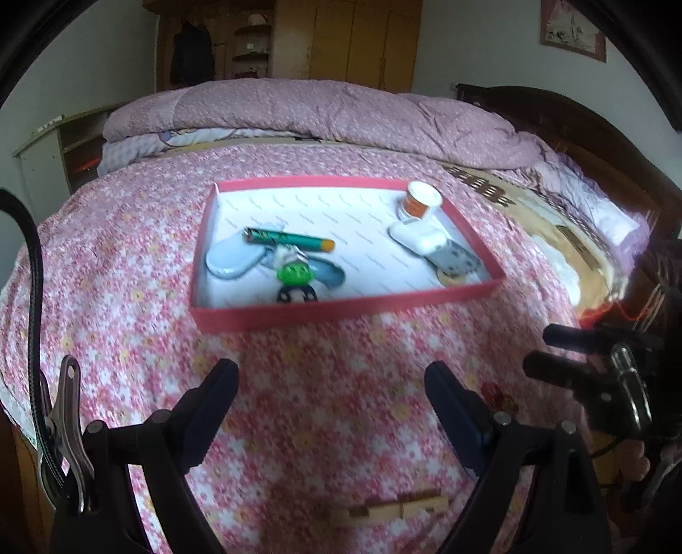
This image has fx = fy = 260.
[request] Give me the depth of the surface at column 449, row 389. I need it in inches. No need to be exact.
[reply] The surface at column 449, row 389 sits about 3 inches away.
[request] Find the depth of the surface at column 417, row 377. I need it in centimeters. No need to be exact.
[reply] Around 18 centimeters.
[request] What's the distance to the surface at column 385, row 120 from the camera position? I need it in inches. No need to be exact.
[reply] Close to 26 inches.
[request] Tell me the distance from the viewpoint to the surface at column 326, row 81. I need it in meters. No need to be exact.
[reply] Its depth is about 0.73 meters.
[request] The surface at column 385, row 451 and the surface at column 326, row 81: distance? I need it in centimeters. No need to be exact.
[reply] About 106 centimeters apart.
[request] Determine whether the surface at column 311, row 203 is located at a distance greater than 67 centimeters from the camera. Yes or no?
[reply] No
